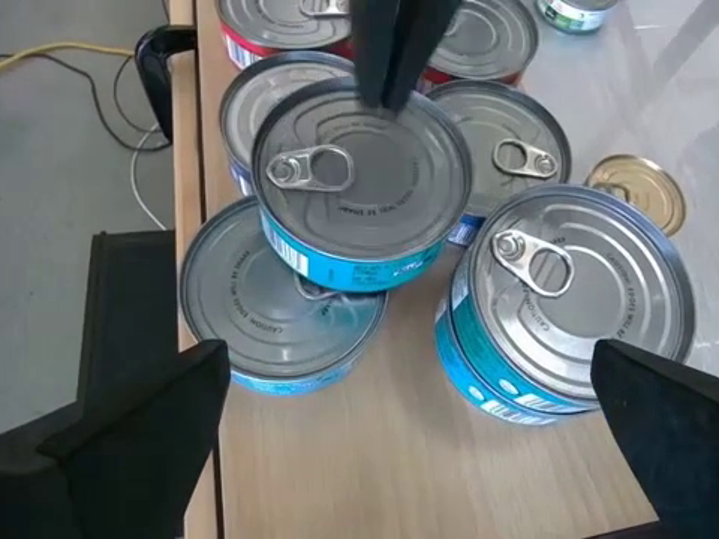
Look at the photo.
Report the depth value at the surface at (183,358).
95 millimeters
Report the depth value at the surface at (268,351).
185 millimeters
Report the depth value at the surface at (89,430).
65 millimeters
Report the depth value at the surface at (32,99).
1412 millimeters
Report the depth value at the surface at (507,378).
170 millimeters
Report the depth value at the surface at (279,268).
202 millimeters
